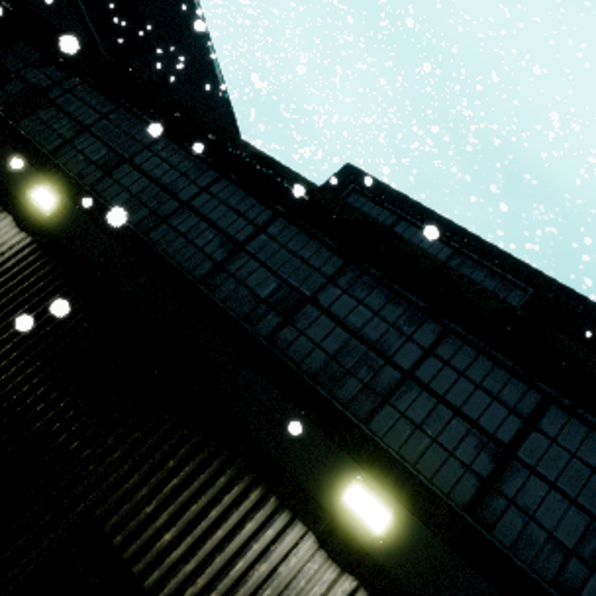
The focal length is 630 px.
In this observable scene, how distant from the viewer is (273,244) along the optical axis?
792 cm

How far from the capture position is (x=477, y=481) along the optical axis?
19.7ft

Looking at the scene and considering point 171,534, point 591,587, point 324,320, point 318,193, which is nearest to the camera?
point 591,587

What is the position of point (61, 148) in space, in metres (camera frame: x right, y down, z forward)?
(-3.70, -2.41, 9.70)

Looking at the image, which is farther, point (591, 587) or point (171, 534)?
point (171, 534)

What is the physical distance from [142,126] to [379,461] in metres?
6.38

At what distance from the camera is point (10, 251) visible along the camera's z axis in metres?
8.42

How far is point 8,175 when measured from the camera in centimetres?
931

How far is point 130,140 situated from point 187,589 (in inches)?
250

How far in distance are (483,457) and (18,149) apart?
7.88 metres

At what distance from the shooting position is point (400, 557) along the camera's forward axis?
566 cm

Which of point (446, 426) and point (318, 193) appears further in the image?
point (318, 193)

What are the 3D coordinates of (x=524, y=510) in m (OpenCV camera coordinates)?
(1.99, 1.79, 5.81)

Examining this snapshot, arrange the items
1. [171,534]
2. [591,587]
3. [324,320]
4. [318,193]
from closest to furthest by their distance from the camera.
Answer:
[591,587]
[171,534]
[324,320]
[318,193]

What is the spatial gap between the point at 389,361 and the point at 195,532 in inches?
96.6

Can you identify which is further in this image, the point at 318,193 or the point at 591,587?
the point at 318,193

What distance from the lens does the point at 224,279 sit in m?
7.75

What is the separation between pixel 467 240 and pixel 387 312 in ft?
14.7

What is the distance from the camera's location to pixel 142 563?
237 inches

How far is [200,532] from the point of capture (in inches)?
239

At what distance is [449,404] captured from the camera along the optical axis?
6.43m

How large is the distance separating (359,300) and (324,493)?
2.14m

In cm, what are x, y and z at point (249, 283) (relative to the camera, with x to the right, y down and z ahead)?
(-56, -23, 765)
